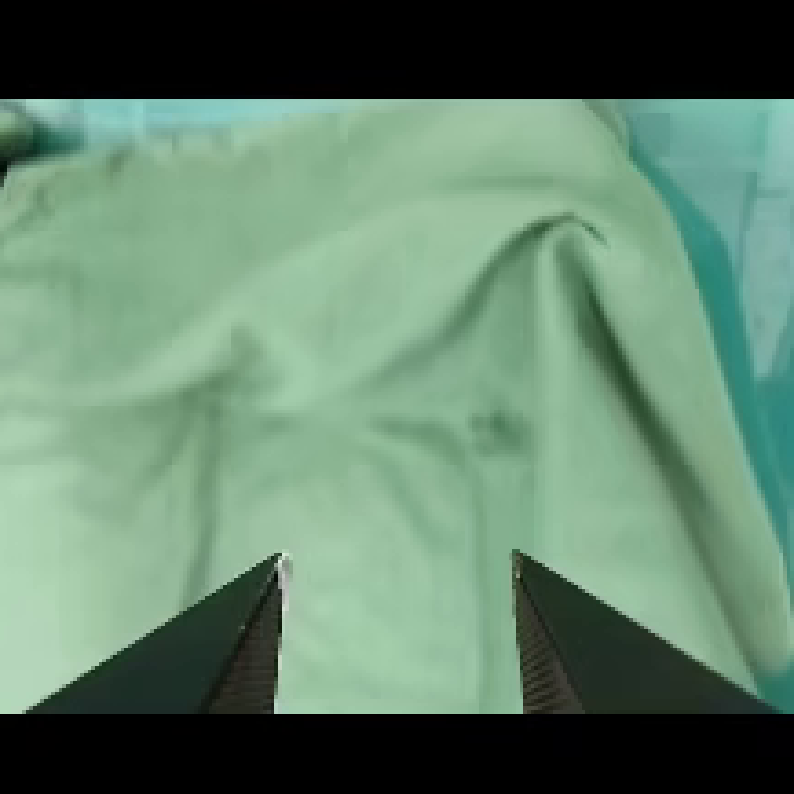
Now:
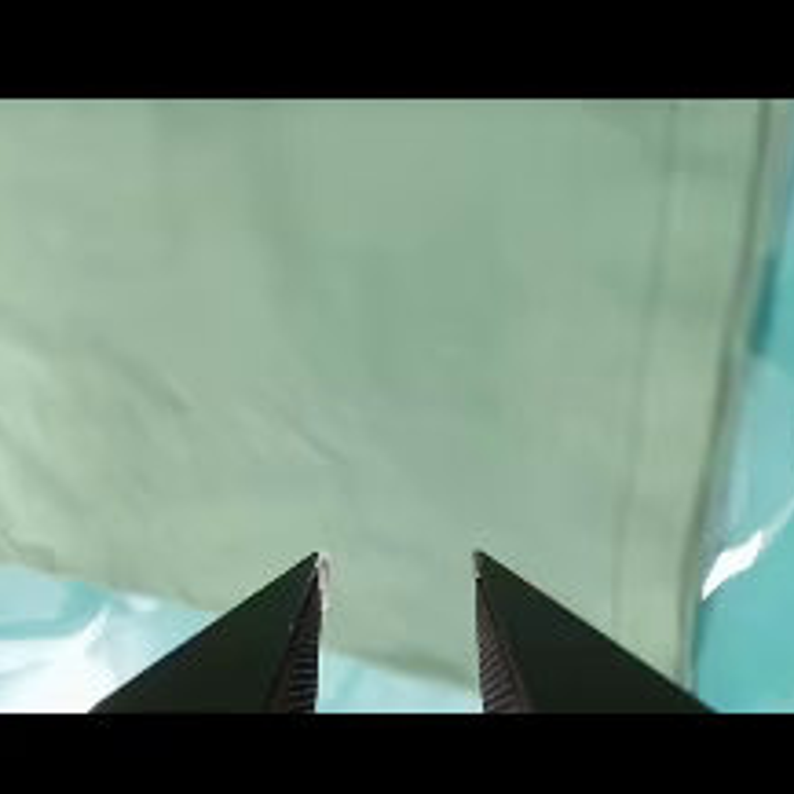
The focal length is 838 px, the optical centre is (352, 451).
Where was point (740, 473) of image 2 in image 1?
out of view
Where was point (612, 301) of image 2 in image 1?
out of view
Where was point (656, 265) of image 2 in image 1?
out of view
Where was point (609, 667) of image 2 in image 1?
on the gripper
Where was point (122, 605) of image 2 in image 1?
out of view
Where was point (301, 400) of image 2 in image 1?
out of view
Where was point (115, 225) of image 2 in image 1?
hidden
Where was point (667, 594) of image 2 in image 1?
out of view
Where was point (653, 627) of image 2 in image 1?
out of view
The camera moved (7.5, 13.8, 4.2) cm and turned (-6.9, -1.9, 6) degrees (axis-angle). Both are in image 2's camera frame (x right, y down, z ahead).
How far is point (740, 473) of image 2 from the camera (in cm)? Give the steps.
Same point in image 1: out of view, so can't triangulate
Estimated depth ≈ 25.8 cm
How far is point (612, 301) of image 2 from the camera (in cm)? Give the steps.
Same point in image 1: out of view, so can't triangulate
Estimated depth ≈ 25.7 cm
